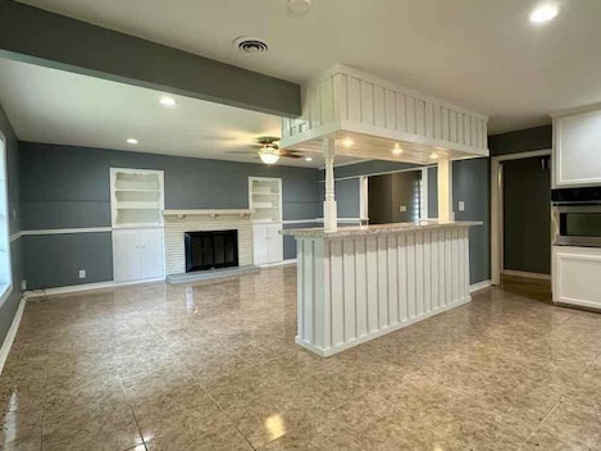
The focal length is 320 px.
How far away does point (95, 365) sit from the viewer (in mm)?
2836

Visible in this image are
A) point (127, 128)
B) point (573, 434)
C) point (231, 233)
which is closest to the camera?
point (573, 434)

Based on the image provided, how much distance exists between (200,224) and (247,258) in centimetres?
131

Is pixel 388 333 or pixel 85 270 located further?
pixel 85 270

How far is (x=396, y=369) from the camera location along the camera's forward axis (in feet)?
8.11

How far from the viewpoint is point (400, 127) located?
3.00m

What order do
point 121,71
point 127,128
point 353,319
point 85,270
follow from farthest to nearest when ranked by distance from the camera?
point 85,270
point 127,128
point 353,319
point 121,71

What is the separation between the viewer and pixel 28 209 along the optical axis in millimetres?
5473

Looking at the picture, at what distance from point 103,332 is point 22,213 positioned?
3086 mm

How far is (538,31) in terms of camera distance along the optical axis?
1.99 m

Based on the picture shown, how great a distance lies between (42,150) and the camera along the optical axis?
555cm

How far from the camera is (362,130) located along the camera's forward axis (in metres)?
2.67

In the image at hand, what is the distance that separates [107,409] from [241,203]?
18.3ft

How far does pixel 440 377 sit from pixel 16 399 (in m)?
2.98

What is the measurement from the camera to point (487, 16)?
6.03 ft

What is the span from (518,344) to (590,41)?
2.45m

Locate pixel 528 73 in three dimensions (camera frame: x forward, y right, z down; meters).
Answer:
(2.64, 1.98, -1.31)

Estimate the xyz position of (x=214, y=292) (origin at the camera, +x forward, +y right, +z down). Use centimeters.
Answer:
(531, -135, 108)

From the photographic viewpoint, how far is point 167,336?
3.43 m

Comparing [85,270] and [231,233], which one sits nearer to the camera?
[85,270]

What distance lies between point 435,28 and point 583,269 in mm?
3441

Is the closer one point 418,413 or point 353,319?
point 418,413

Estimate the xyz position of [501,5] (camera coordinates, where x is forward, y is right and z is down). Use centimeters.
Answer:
(173, 114, -124)
